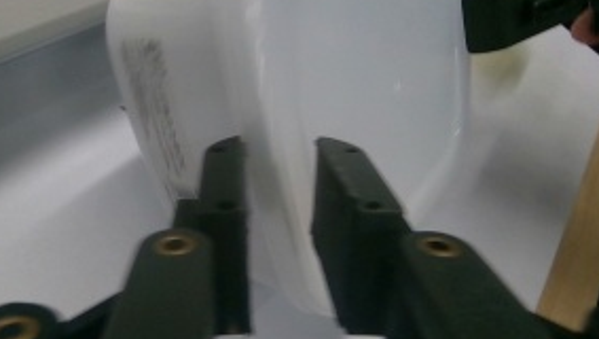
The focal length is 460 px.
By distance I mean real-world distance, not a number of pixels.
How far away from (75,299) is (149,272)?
0.322 ft

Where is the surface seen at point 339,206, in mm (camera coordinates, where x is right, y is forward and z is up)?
(7, 89, -7)

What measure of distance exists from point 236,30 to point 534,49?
14.38 inches

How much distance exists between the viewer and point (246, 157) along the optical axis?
0.367 ft

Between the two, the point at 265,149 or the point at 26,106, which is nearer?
the point at 265,149

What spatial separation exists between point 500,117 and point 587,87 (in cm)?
13.3

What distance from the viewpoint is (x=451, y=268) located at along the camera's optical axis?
70 mm

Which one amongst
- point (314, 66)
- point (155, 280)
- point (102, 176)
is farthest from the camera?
point (102, 176)

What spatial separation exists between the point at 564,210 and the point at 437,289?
0.26m

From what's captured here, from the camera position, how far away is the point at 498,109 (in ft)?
1.06

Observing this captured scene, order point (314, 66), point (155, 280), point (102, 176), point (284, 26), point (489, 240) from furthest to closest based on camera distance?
1. point (489, 240)
2. point (102, 176)
3. point (314, 66)
4. point (284, 26)
5. point (155, 280)

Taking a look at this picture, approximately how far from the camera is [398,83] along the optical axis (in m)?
0.17

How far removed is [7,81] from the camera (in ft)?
0.57

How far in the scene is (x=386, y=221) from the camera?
0.08 metres

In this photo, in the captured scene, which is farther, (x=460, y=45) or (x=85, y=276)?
(x=460, y=45)

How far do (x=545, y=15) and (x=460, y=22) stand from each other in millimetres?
27

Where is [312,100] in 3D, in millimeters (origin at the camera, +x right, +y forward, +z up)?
(3, 132, 19)

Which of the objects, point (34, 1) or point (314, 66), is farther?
point (34, 1)

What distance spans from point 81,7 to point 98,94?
3.9 cm

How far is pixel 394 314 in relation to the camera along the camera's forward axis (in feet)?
0.25

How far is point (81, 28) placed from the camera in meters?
0.20

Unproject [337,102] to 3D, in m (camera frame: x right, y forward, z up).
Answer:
(0.011, 0.144, 0.020)

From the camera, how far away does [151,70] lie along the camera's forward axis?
0.405 ft
